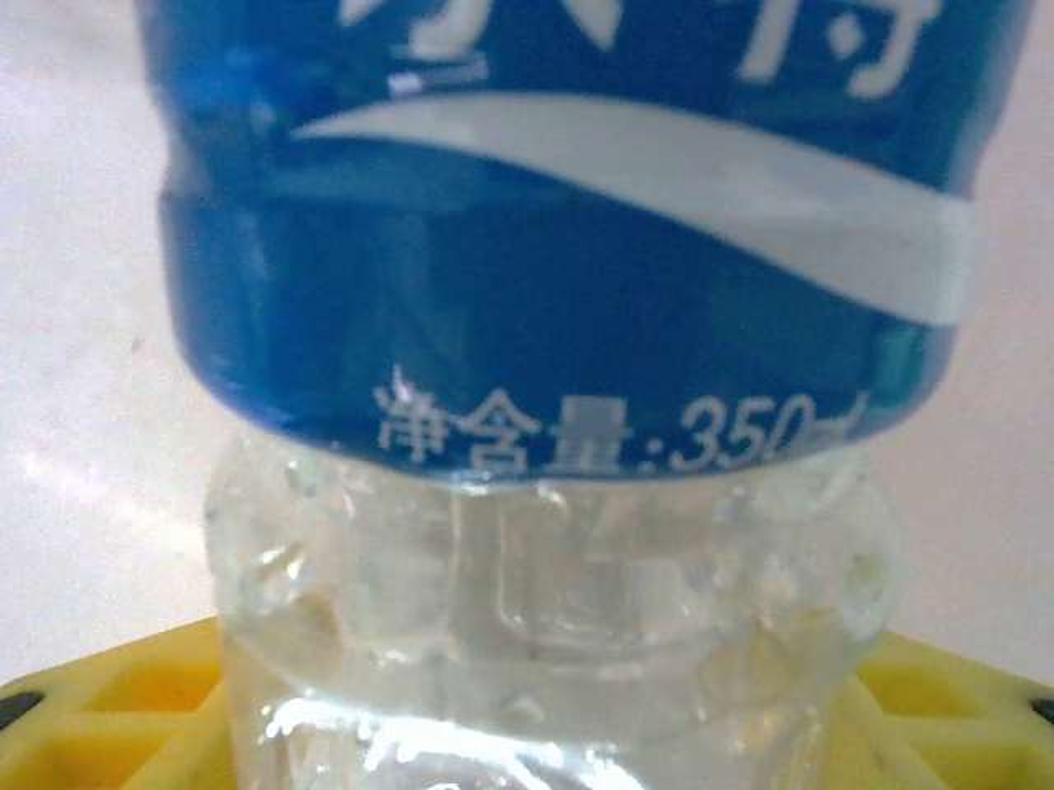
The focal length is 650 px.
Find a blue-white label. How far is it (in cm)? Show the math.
Position in the image: (491, 239)
Endpoints: (167, 239), (970, 239)
Apparent size = 970 - 167 = 803 px
Physical size ~ 12.0 cm
Distance from the camera = focal length * physical size / apparent size = 650 * 12.0 / 803 = 9.7 cm
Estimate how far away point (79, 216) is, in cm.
9.1
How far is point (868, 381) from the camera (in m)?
0.102
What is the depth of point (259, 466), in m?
0.099
